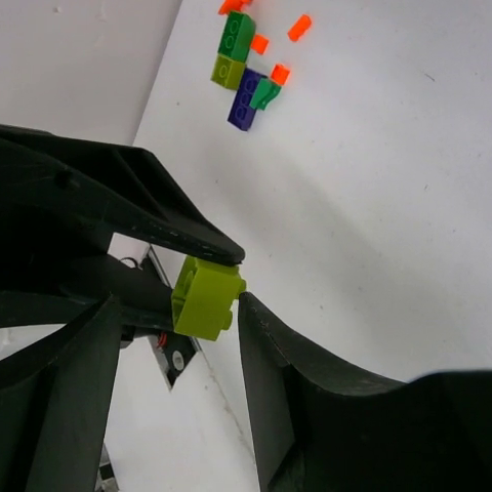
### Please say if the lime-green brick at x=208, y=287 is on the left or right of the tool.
right

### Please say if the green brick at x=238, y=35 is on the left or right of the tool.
right

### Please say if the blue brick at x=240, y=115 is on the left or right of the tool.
right

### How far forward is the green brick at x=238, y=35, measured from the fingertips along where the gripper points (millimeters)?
386

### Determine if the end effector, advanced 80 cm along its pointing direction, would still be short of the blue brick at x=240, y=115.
no

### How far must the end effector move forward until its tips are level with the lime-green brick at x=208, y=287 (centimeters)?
1.3

